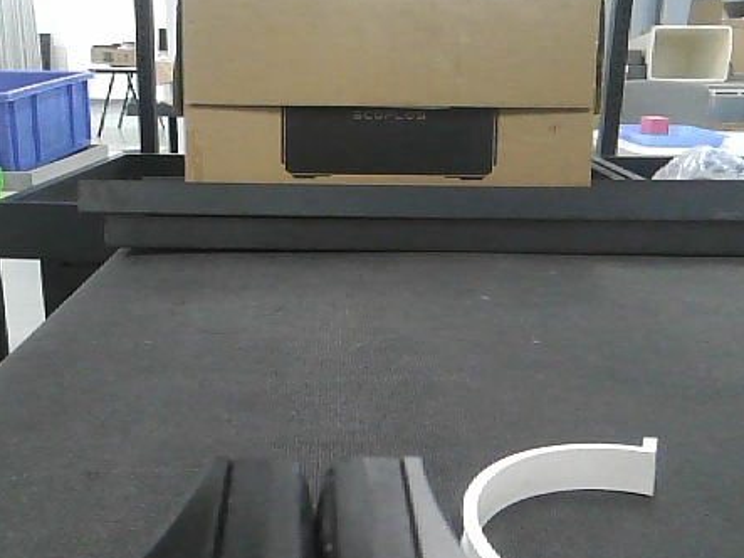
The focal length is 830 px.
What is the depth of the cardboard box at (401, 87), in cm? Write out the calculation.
Actual size: about 46.2 cm
Opposite edges: (182, 87), (595, 87)
Size in pixels = 595 - 182 = 413 px
Distance = focal length * actual size / size in pixels = 830 * 46.2 / 413 = 92.8 cm
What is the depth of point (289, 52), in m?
0.905
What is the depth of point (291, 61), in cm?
90.7
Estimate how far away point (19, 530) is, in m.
0.419
